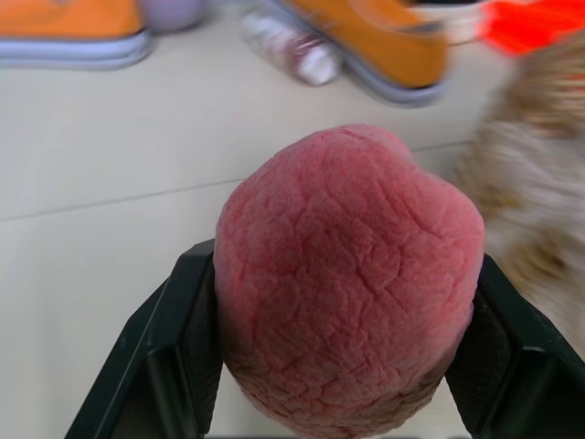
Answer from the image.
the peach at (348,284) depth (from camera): 0.06 meters
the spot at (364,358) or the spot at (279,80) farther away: The spot at (279,80)
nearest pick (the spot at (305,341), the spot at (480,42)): The spot at (305,341)
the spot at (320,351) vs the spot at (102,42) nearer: The spot at (320,351)
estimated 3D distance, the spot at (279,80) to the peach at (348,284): 0.33 meters
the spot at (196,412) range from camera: 0.07 meters
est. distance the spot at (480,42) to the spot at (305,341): 0.51 meters
